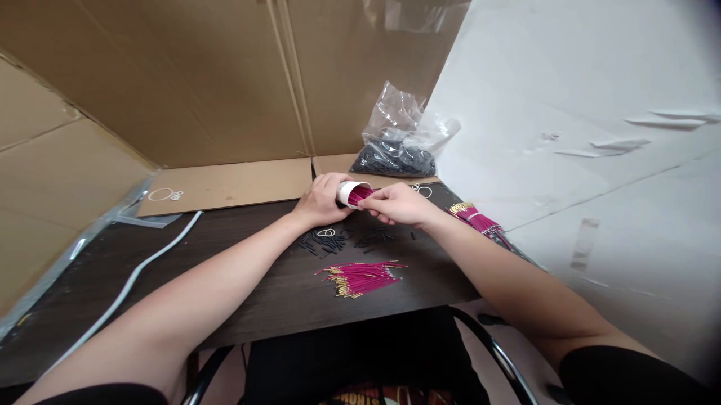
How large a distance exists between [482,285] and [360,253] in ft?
0.63

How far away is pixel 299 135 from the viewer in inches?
18.15

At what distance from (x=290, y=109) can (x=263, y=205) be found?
0.949 ft

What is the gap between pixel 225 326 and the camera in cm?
24.5

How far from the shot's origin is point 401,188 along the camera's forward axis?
28.8cm

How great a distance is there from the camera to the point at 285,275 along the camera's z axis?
0.30 meters

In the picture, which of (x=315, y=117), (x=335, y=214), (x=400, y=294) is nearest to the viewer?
(x=400, y=294)

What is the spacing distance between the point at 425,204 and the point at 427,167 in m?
0.24

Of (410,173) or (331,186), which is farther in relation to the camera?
(410,173)

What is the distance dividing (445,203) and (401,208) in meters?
0.25

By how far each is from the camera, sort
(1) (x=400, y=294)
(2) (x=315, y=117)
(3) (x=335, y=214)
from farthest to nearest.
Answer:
(2) (x=315, y=117) > (3) (x=335, y=214) > (1) (x=400, y=294)

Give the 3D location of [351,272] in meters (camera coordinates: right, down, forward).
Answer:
(-0.004, 0.151, 0.296)

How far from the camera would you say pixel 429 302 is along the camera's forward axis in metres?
0.28

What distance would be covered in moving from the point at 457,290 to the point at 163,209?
2.010 feet

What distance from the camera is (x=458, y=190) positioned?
444 millimetres

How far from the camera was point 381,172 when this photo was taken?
458 mm

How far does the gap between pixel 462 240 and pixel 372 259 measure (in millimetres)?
155

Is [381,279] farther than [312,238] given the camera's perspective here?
No

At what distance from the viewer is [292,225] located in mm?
314

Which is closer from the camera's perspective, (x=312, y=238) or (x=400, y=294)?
(x=400, y=294)

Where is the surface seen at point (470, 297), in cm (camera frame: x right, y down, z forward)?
(18.7, 19.8, 28.7)

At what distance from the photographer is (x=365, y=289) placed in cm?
28.2

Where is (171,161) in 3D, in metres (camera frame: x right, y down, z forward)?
(-0.460, -0.142, 0.451)
